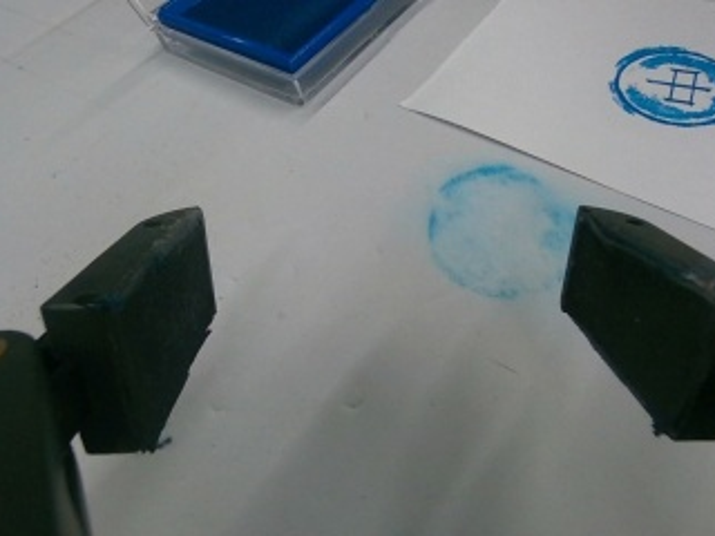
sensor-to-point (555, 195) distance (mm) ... 150
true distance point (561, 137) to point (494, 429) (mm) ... 102
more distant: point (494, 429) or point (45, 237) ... point (45, 237)
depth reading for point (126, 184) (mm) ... 181
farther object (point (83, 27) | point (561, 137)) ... point (83, 27)
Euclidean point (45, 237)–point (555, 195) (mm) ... 174
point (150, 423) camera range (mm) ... 77
